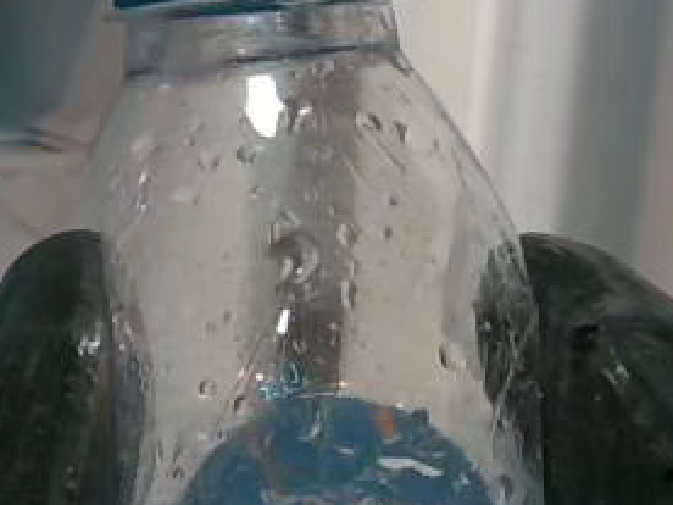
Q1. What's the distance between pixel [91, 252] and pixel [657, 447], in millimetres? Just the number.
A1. 52

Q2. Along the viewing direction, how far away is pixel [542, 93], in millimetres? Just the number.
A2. 225

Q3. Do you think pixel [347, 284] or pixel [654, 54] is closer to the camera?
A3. pixel [347, 284]

